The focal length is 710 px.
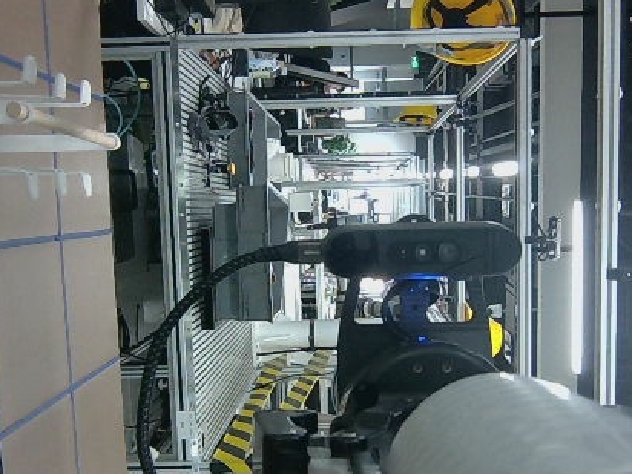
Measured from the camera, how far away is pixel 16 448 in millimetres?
936

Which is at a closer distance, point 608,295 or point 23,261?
point 23,261

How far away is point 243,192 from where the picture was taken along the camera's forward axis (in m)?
2.05

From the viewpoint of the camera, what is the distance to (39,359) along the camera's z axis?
1.01 metres

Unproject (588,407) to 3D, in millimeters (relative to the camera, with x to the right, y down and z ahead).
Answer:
(69, 43, 176)

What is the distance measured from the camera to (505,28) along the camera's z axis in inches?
72.15

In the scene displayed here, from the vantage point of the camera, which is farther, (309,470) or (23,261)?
(23,261)

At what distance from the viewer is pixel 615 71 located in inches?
49.52

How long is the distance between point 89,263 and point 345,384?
1.02m

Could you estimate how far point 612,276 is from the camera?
1290mm

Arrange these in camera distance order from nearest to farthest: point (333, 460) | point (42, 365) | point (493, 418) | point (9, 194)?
point (493, 418) → point (333, 460) → point (9, 194) → point (42, 365)

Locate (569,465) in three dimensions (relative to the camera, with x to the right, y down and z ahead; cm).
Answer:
(5.2, 4.7, 14.2)

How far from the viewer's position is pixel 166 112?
188.5cm

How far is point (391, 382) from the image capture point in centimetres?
27.5

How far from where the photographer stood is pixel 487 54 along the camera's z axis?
6.408 feet

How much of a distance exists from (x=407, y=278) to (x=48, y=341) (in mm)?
869

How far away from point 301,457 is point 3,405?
81.6 cm

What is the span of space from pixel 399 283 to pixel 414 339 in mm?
34

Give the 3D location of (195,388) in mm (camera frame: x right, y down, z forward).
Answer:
(-335, 422, 1964)

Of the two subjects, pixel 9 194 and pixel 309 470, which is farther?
pixel 9 194

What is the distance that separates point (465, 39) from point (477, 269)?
1.63 m

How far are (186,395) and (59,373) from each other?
860mm

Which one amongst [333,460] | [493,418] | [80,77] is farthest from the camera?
[80,77]
